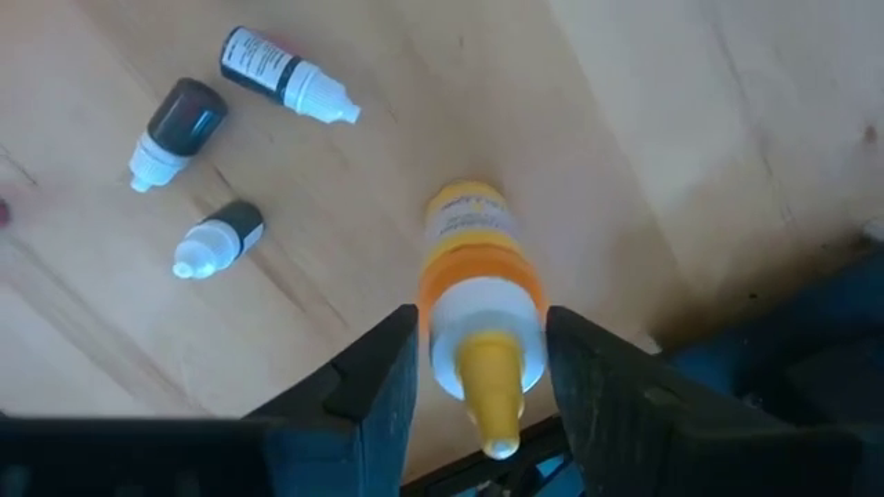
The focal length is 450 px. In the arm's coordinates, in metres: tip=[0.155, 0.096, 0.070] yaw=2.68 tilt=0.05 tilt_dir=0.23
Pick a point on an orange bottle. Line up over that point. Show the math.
Orange bottle: at (470, 298)
Going straight down, the gripper lands at: (485, 324)
Offset right in the picture ≈ -0.004 m
Offset up in the picture ≈ 0.009 m
Picture right, in the arm's axes = (cos(yaw), sin(yaw)) = (cos(2.68), sin(2.68)) = (-0.895, 0.445)
Picture up, in the arm's axes = (-sin(yaw), cos(yaw)) = (-0.445, -0.895)
Move = offset right × picture right + offset up × picture up = -0.004 × (-0.895, 0.445) + 0.009 × (-0.445, -0.895) = (0.000, -0.010) m
Target = tip + move = (0.155, 0.096) + (0.000, -0.010) = (0.155, 0.086) m
Length of the move = √(0.000² + (-0.010)²) = 0.010 m
Already lined up (within 0.02 m)? 0.010 < 0.02, so yes
